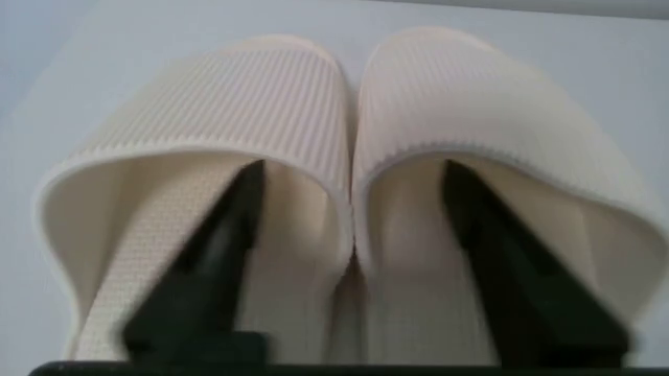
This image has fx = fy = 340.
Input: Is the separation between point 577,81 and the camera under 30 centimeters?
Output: Yes.
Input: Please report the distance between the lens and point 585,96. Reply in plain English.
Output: The range from the camera to point 585,96 is 19.2 centimeters.
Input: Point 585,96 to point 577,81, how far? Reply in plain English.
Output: A string stretched from point 585,96 to point 577,81 would measure 1.1 centimeters.
